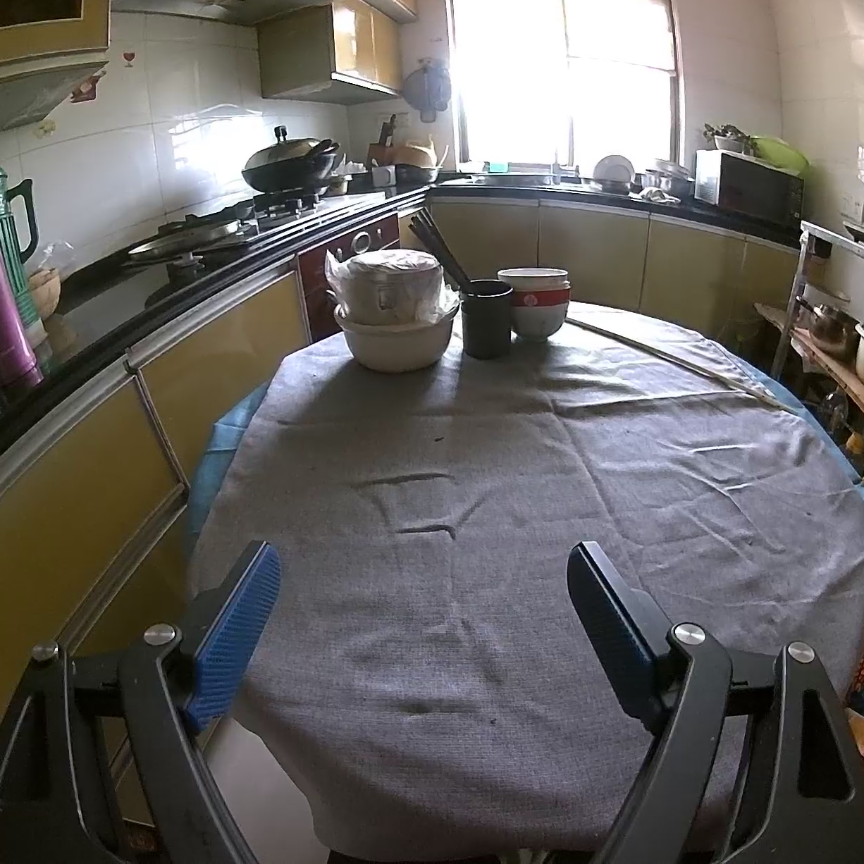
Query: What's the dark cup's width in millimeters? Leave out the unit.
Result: 71
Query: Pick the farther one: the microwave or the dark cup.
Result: microwave
